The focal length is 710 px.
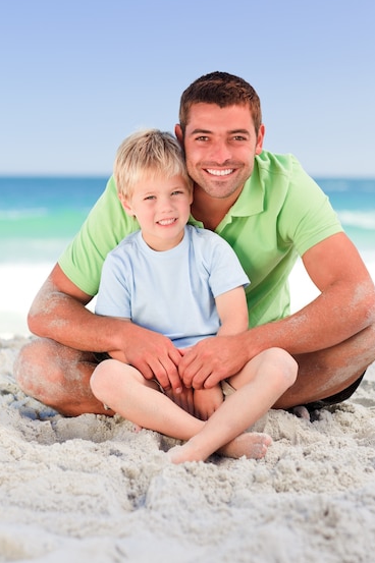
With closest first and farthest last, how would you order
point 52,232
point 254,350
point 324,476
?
point 324,476
point 254,350
point 52,232

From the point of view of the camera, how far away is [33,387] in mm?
3016

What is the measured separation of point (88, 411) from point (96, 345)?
1.25 feet

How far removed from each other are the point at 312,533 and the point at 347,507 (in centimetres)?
14

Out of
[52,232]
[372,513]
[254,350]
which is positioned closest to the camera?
[372,513]

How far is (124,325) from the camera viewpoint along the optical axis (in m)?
2.71

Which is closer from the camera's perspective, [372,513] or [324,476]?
[372,513]

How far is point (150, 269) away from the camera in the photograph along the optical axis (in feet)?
9.11

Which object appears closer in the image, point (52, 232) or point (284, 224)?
point (284, 224)

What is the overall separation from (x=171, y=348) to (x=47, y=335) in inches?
25.5

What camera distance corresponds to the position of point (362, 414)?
122 inches

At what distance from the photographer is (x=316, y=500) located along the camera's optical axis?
1.85 m

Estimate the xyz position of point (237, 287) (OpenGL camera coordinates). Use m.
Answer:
(0.19, -0.02, -2.71)

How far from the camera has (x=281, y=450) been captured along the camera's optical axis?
2448 mm

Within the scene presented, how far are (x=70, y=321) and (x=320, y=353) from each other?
1.03 meters

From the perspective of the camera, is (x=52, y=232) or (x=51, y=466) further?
(x=52, y=232)

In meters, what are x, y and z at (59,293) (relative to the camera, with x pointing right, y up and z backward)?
(-0.55, -0.05, -3.05)

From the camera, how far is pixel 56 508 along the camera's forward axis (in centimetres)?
193

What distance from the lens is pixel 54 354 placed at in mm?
2999

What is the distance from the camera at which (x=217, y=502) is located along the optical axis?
2007mm

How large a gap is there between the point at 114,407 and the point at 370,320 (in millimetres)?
1053

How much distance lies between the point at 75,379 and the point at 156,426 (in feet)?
1.89

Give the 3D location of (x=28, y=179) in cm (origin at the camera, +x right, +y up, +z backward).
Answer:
(-653, 417, -2894)
